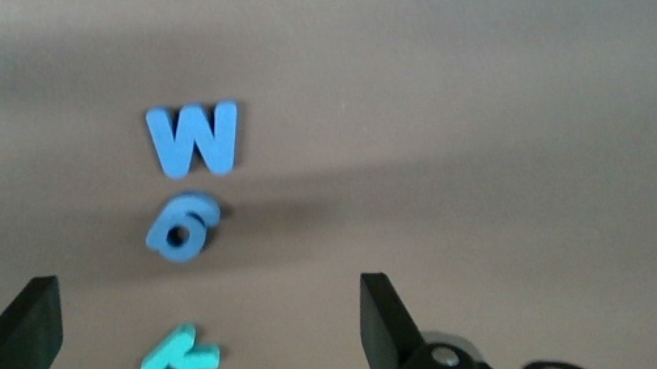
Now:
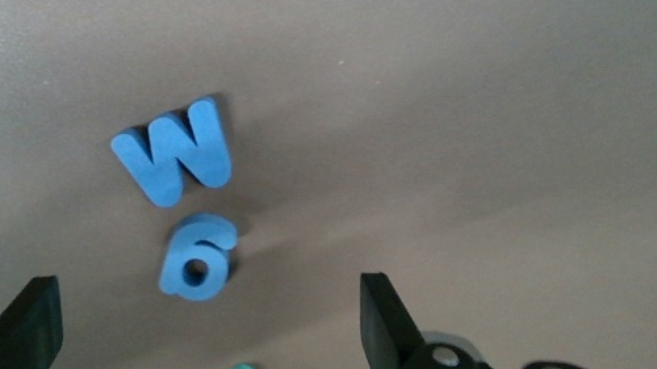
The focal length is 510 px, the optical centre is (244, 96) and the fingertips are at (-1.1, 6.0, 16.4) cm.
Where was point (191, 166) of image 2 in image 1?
[203, 151]
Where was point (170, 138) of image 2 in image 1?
[194, 125]
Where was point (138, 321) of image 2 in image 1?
[116, 263]
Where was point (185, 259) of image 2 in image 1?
[173, 224]
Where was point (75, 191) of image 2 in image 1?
[102, 142]
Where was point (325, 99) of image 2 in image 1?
[327, 132]
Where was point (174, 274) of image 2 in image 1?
[160, 234]
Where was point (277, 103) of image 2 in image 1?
[287, 124]
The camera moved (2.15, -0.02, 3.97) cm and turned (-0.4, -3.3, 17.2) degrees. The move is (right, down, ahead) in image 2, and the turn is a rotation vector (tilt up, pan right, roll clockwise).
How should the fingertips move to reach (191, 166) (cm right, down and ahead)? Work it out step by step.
Match in image 1: (203, 151)
Lens distortion: small
With the camera's turn undone = (203, 151) rotated by (0.4, 3.3, -17.2) degrees = (250, 153)
Disparity in x = 250 - 191 = 59 px
Pixels from centre = 250 - 244 = 6 px
Depth = (focal length × move right - pixels from centre × move ahead) / disparity = (510 × 2.15 - 6 × 3.97) / 59 = (1096.5 - 23.82) / 59 = 1072.68 / 59 = 18.2 cm
Right of the camera = (x - centre x) × depth / focal length = (191 - 244) × 18.2 / 510 = -1.9 cm
Down from the camera = (y - centre y) × depth / focal length = (166 - 96) × 18.2 / 510 = 2.5 cm
Offset = (right, down, depth) - fingertips = (-1.9, 2.5, 18.2) - (-1.1, 6.0, 16.4) = (-0.8, -3.5, 1.8) cm
Would the fingertips close on that exact spot? no
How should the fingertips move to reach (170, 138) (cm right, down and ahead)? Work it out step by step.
Match in image 1: (194, 125)
Lens distortion: small
With the camera's turn undone = (194, 125) rotated by (0.4, 3.3, -17.2) degrees = (233, 130)
Disparity in x = 233 - 170 = 63 px
Pixels from centre = 233 - 244 = -11 px
Depth = (focal length × move right - pixels from centre × move ahead) / disparity = (510 × 2.15 - (-11) × 3.97) / 63 = (1096.5 - (-43.67)) / 63 = 1140.17 / 63 = 18.1 cm
Right of the camera = (x - centre x) × depth / focal length = (170 - 244) × 18.1 / 510 = -2.6 cm
Down from the camera = (y - centre y) × depth / focal length = (138 - 96) × 18.1 / 510 = 1.5 cm
Offset = (right, down, depth) - fingertips = (-2.6, 1.5, 18.1) - (-1.1, 6.0, 16.4) = (-1.5, -4.5, 1.7) cm
Would the fingertips close on that exact spot? no
